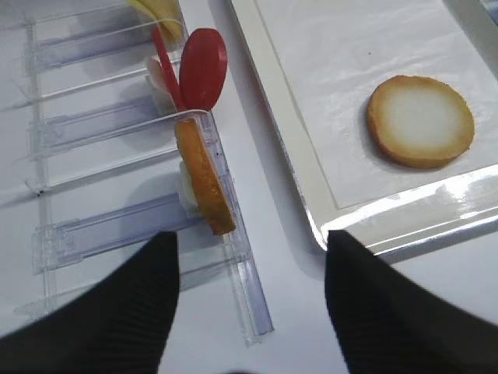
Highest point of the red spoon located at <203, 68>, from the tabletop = 0.07 m.
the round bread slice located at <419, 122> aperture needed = 0.09 m.
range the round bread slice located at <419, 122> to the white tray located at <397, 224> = 0.10 m.
